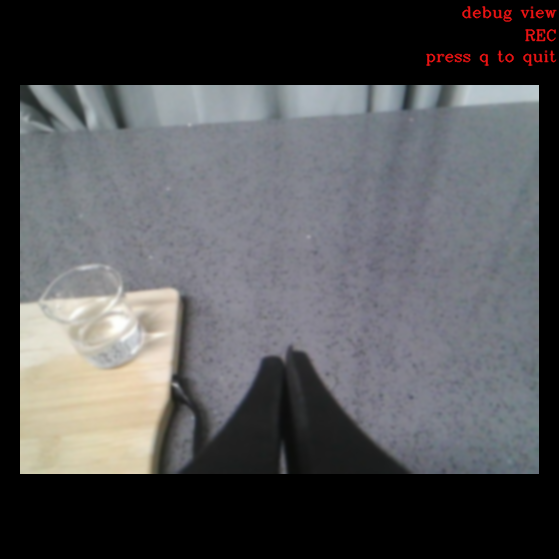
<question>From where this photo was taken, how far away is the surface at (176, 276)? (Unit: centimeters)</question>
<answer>38 cm</answer>
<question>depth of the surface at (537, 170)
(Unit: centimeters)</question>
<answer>47 cm</answer>
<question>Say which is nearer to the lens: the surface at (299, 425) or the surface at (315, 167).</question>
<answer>the surface at (299, 425)</answer>
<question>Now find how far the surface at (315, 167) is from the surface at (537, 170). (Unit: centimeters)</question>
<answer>25 cm</answer>
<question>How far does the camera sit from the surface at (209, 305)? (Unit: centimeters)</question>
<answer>36 cm</answer>
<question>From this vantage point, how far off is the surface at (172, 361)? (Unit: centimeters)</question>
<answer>30 cm</answer>
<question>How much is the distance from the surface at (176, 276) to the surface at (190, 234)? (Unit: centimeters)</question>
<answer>6 cm</answer>
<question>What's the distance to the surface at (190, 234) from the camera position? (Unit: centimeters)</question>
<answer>42 cm</answer>
